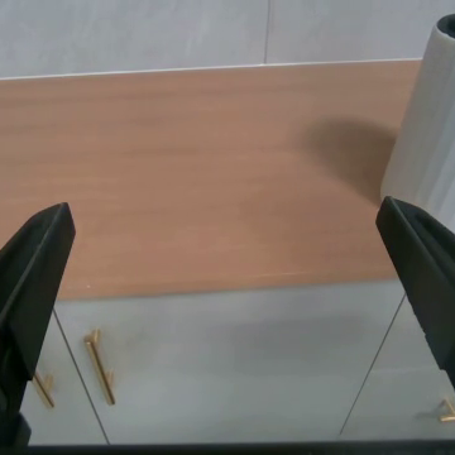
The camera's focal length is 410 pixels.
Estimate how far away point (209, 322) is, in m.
0.454
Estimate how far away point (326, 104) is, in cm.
71.0
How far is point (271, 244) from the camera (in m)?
0.427
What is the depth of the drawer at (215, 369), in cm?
55.0
